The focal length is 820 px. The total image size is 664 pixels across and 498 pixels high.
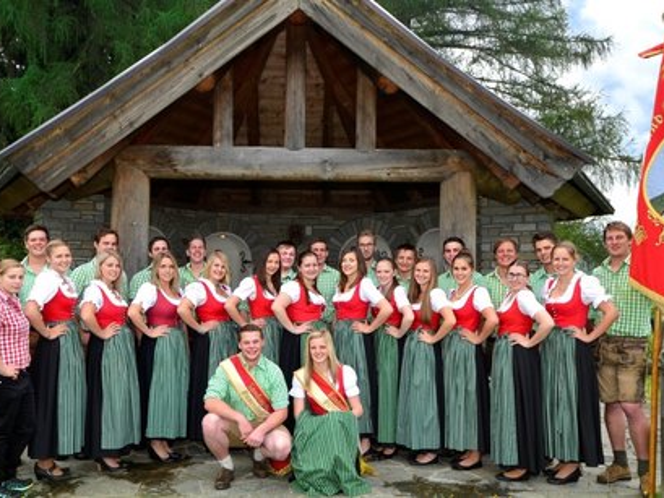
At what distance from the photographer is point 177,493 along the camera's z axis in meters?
4.94

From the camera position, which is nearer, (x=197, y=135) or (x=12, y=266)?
(x=12, y=266)

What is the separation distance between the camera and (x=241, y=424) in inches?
198

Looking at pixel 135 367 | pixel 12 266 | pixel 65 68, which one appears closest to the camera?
pixel 12 266

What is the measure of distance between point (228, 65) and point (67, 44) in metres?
10.3

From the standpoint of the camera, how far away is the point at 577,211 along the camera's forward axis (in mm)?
8445

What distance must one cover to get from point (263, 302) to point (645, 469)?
8.99 ft

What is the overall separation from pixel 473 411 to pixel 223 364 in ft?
5.61

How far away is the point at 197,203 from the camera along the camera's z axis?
11336 mm

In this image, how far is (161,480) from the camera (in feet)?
17.1

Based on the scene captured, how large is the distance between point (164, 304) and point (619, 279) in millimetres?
2994

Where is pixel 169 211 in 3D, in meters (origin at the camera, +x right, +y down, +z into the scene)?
(-2.19, -0.50, 10.94)

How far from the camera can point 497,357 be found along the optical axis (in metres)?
5.42

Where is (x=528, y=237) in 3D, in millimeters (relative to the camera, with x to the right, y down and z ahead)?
(2110, -122, 8934)

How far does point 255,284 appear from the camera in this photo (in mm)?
5799

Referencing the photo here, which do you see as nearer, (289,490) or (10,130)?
(289,490)

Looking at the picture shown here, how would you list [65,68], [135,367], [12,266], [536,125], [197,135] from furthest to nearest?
[65,68] → [197,135] → [536,125] → [135,367] → [12,266]

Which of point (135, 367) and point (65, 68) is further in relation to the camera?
point (65, 68)

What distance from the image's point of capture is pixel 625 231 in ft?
17.7

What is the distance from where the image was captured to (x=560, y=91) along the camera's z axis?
690 inches

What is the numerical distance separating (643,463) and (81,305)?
12.3ft

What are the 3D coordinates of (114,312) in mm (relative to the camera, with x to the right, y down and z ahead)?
(-1420, 414, 5270)

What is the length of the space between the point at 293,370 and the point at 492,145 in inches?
97.9
